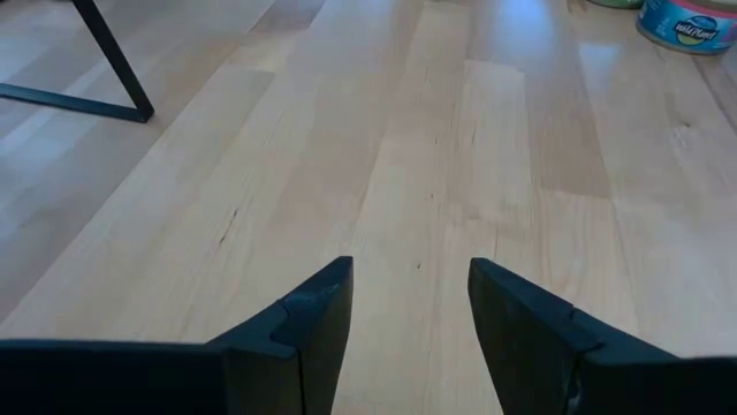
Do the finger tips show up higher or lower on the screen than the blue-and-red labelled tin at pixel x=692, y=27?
lower
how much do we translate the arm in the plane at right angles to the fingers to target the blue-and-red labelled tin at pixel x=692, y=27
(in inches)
right: 9.7 and up: 3.6
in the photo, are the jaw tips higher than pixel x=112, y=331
yes
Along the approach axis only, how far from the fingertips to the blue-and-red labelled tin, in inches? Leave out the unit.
9.2
